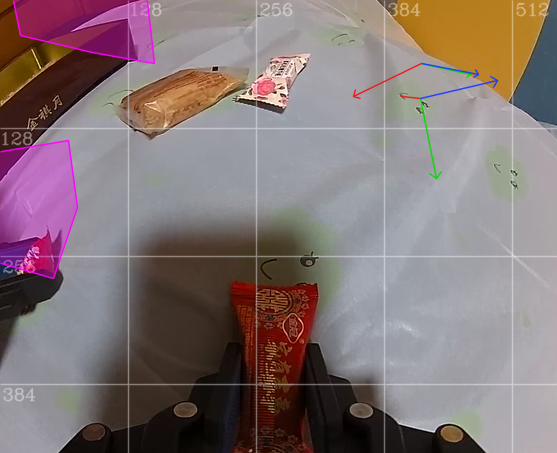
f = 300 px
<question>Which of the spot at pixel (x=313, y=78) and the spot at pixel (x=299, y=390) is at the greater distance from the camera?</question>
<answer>The spot at pixel (x=313, y=78).</answer>
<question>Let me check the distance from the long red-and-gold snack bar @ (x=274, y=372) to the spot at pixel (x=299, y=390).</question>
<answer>0.011 m.</answer>
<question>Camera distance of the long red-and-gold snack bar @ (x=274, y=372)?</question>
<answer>0.098 m.</answer>
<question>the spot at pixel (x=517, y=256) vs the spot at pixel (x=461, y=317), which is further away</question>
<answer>The spot at pixel (x=517, y=256).</answer>
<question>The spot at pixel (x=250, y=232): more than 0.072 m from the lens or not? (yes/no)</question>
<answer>Yes.</answer>
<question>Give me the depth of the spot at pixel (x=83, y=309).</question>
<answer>0.120 m.</answer>
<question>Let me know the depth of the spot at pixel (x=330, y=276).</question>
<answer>0.133 m.</answer>
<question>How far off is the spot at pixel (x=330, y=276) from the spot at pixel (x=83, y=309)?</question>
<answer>0.119 m.</answer>
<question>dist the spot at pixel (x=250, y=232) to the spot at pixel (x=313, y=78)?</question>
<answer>0.152 m.</answer>
